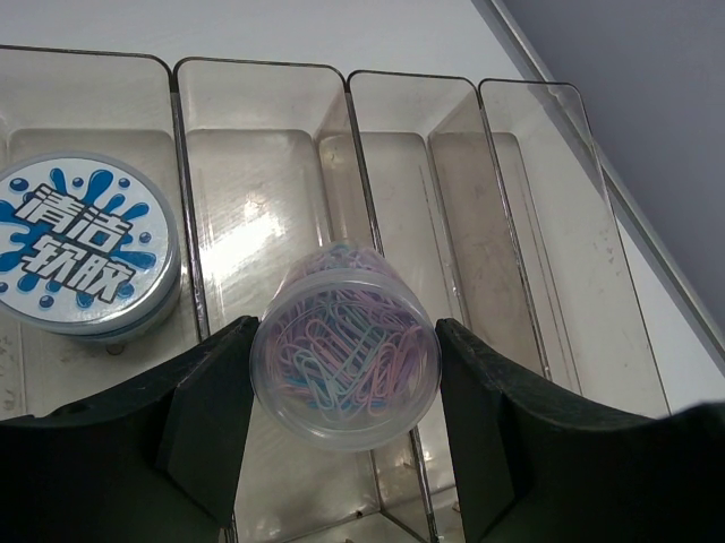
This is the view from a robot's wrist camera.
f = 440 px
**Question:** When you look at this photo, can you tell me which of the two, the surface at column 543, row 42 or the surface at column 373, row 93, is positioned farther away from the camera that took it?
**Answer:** The surface at column 543, row 42.

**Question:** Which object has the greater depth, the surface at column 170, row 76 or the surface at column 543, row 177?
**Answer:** The surface at column 543, row 177.

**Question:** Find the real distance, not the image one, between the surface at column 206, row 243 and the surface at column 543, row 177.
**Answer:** 24.1 cm.

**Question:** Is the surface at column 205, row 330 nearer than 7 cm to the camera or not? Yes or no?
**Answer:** No.

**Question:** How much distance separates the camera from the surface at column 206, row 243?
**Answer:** 23.4 cm.

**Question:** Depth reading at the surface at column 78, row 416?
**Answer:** 6.7 cm.

